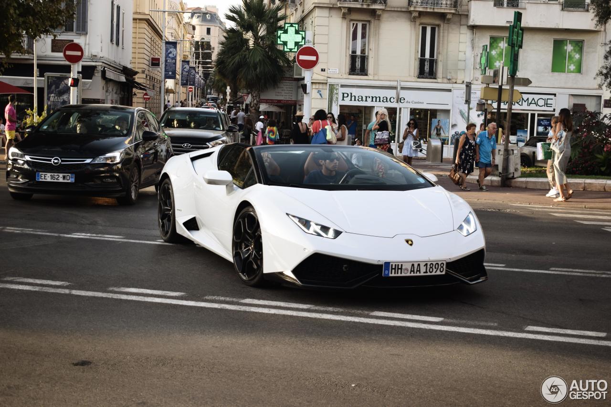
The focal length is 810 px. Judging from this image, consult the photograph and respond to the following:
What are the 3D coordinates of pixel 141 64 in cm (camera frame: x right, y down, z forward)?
(-1218, -1032, 5984)

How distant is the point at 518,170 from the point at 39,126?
501 inches

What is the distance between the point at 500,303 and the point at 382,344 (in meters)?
1.76

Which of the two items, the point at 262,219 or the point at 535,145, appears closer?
the point at 262,219

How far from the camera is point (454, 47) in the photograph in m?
40.7

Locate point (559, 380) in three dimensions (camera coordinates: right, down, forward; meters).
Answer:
(1.41, 0.98, 4.47)

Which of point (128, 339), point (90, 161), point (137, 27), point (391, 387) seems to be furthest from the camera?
point (137, 27)

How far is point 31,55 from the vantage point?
38.2 meters

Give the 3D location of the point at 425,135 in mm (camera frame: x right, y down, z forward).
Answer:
(6048, -3415, 40719)

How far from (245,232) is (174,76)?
46802 mm

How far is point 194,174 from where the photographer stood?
844 centimetres

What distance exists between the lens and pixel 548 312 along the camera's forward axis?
20.5ft

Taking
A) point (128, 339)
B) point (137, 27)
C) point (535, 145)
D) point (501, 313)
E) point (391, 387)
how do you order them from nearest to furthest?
point (391, 387)
point (128, 339)
point (501, 313)
point (535, 145)
point (137, 27)

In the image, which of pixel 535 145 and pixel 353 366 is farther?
pixel 535 145

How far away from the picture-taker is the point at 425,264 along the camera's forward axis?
6117mm

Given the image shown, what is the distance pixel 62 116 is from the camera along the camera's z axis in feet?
43.9

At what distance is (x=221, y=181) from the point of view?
284 inches

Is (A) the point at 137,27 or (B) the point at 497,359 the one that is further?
(A) the point at 137,27

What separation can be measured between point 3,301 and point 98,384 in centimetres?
218

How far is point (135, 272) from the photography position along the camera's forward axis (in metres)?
7.34

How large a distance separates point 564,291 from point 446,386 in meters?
3.23

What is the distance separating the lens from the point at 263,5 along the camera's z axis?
45.6m

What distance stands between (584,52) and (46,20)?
30459 mm
